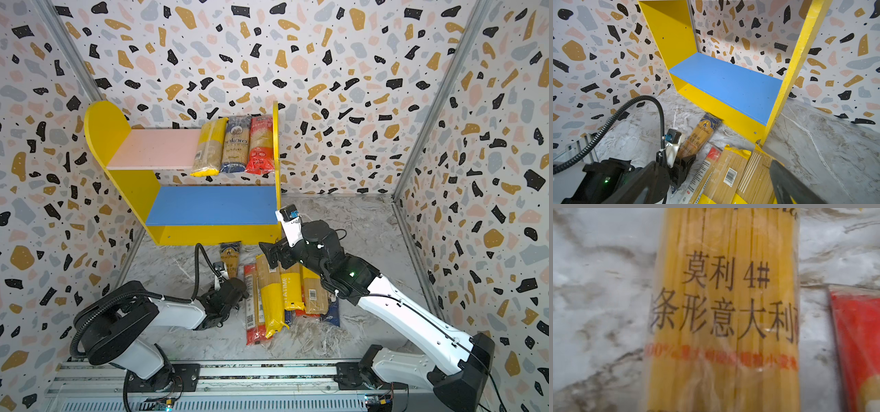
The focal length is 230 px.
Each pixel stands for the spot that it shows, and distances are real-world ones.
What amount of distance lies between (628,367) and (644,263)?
0.056 m

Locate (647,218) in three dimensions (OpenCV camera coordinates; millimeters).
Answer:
(-45, -56, 149)

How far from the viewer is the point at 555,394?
11.0 cm

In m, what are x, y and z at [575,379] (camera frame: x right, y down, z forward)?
(-0.066, 0.030, 0.113)

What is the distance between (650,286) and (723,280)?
66 mm

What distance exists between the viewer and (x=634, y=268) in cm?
13.5

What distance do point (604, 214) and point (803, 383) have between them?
0.152 m

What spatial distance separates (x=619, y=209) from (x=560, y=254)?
0.044 meters

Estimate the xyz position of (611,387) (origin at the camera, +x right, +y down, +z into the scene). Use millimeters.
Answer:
(-49, 34, 112)

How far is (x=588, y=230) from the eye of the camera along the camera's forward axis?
14.4 cm

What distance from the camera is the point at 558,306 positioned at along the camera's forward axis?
125 mm

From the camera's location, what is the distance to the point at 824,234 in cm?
15.1

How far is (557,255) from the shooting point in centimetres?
13.6

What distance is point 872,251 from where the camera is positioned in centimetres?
14.8

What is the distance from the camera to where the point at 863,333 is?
0.109 m

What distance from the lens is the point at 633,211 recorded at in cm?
15.1

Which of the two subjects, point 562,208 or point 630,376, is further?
point 562,208
